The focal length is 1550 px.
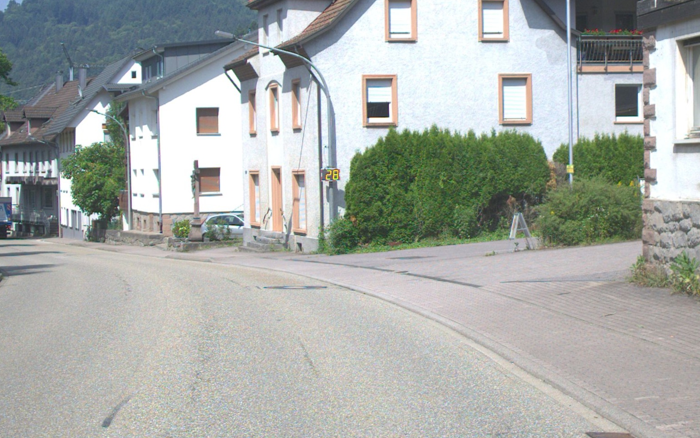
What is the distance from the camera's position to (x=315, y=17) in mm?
55943

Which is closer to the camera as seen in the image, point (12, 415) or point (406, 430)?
point (406, 430)

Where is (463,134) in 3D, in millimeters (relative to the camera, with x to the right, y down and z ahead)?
(3623, -2679, 49384)

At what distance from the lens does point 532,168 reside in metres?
49.6

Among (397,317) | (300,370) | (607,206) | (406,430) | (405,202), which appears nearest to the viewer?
(406,430)

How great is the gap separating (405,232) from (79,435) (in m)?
38.4

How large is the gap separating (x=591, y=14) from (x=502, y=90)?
172 inches

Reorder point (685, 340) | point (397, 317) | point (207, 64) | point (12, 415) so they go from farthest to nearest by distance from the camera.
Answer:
point (207, 64), point (397, 317), point (685, 340), point (12, 415)

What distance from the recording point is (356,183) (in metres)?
53.0

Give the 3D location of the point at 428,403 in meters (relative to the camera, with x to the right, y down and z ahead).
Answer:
(0.63, 1.45, 12.28)

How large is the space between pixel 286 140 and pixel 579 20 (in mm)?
11901

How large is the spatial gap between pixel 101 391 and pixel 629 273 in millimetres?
13827

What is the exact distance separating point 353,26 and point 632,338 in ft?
122

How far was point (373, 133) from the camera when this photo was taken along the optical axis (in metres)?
53.1

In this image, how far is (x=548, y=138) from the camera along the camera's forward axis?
164 feet

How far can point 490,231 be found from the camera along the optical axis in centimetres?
4933

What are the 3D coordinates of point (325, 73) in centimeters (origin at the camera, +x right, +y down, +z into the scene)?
(-83, -489, 5273)

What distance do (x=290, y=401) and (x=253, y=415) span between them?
36.9 inches

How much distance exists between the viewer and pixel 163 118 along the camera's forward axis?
79517 millimetres

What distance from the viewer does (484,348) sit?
55.7 ft

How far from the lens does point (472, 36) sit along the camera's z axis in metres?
54.0

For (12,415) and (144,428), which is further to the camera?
(12,415)

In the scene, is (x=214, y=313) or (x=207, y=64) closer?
(x=214, y=313)
